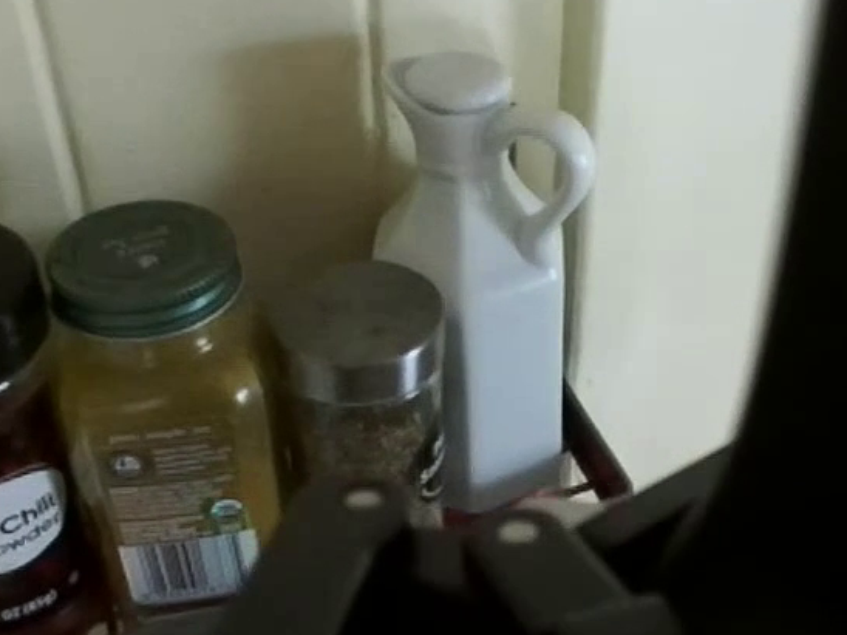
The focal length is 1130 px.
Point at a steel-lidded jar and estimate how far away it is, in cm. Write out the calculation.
Position in the image: (354, 323)
Edges: (288, 395), (441, 391)
Span in pixels = √((441 − 288)² + (395 − 391)²) = 153 px
Physical span ≈ 3.8 cm
Depth = focal length × physical span / span in pixels = 1130 × 3.8 / 153 = 28.1 cm
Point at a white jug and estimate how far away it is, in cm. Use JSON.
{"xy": [472, 230], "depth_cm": 30.1}
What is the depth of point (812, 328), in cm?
8.3
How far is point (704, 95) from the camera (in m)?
0.346
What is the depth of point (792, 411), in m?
0.089
